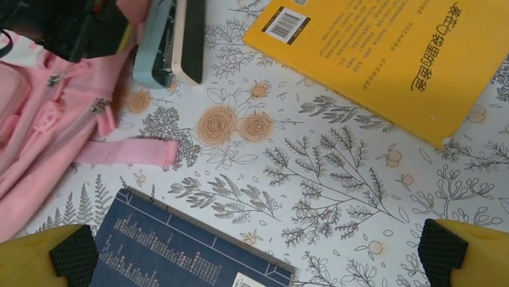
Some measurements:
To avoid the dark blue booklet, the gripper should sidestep right.
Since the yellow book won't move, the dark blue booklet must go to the right in the image to meet it.
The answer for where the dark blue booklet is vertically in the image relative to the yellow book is down.
